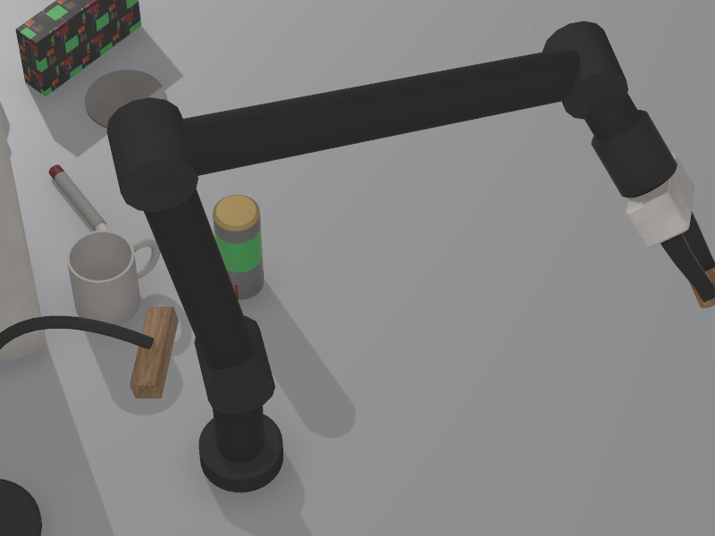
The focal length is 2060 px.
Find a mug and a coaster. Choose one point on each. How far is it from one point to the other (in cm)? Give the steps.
Mug: at (107, 275), depth ~ 241.2 cm
Coaster: at (119, 93), depth ~ 259.4 cm
Offset across the image ~ 22.9 cm
Depth offset = 259.4 - 241.2 = 18.2 cm
Distance = sqrt(offset across the image**2 + depth offset**2) = sqrt(22.9**2 + 18.2**2) = 29.3 cm
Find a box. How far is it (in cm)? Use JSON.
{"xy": [71, 38], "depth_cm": 257.1}
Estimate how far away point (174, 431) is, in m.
2.282
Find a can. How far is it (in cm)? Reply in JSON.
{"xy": [240, 243], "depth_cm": 231.0}
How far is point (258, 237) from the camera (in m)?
2.326
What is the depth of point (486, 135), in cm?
255.6
